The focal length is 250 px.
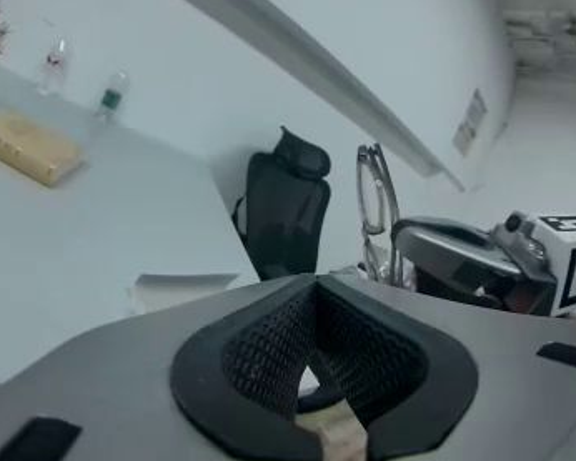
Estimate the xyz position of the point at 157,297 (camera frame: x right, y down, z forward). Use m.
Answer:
(-0.189, 0.104, 0.363)

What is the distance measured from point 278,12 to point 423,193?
191.9 centimetres

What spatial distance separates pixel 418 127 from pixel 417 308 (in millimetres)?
1702

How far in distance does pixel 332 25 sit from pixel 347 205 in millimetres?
1135

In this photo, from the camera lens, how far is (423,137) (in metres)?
1.49

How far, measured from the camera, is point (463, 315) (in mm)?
72

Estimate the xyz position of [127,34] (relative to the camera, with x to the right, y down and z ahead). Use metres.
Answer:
(-0.634, -0.681, 0.667)

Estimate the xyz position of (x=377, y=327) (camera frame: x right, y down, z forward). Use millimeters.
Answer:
(27, 32, 79)

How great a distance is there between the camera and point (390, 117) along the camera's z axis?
1.33 metres

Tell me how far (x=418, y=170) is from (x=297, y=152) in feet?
4.33

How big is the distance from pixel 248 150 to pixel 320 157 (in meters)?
0.35

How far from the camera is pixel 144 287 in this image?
345mm

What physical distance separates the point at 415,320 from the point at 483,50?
2481mm

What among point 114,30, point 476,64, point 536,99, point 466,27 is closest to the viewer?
point 114,30

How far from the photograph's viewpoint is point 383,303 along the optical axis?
8.9cm

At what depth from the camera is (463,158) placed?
1.91m

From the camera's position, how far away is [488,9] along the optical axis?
1.14 metres

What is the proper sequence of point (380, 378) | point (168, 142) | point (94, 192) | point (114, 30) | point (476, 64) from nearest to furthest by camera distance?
point (380, 378) → point (94, 192) → point (114, 30) → point (168, 142) → point (476, 64)

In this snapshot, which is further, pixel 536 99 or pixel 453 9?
pixel 536 99

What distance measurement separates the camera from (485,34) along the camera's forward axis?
1264 millimetres

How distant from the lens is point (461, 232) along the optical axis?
21.8 cm

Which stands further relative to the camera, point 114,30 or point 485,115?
point 485,115

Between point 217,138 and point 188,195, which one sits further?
point 217,138
